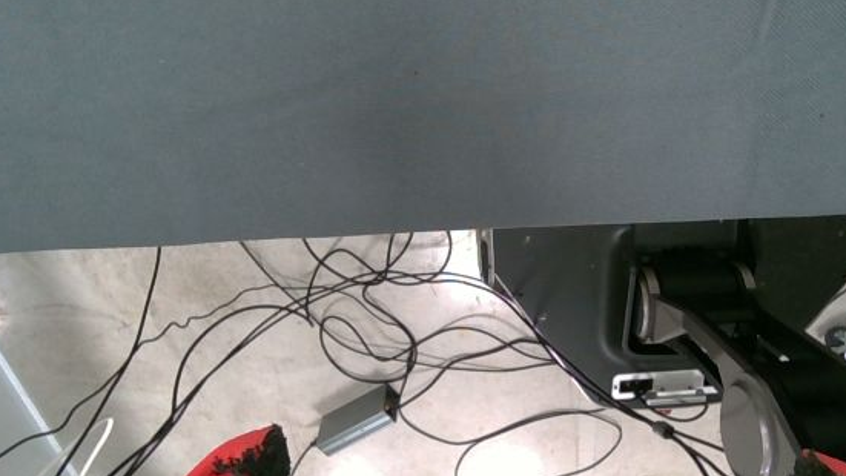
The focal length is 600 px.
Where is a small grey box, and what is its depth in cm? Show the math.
Position in the image: (372, 410)
Endpoints: (317, 439), (396, 399)
Size in the image = sqrt((396 - 317)**2 + (439 - 399)**2) = 89 px
True size ~ 21.1 cm
Distance = focal length * true size / size in the image = 600 * 21.1 / 89 = 142.2 cm
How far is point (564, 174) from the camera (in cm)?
24.2
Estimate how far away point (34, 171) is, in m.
0.23
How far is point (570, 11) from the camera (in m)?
0.21
